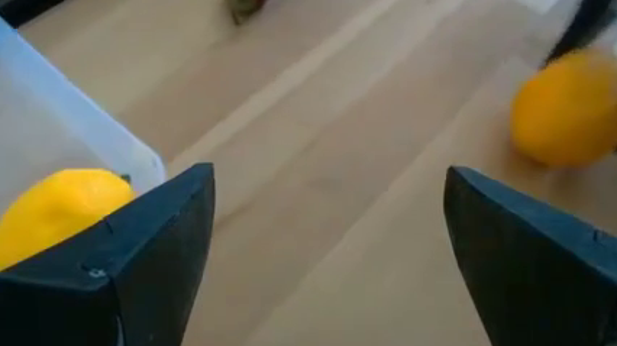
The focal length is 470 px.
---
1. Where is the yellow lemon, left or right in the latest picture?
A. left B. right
A
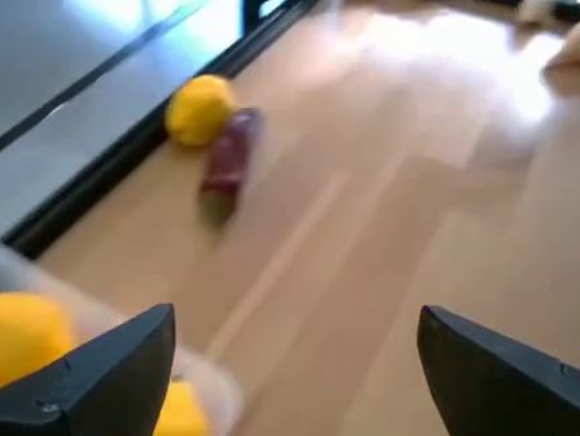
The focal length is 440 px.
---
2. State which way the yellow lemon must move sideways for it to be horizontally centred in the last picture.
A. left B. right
B
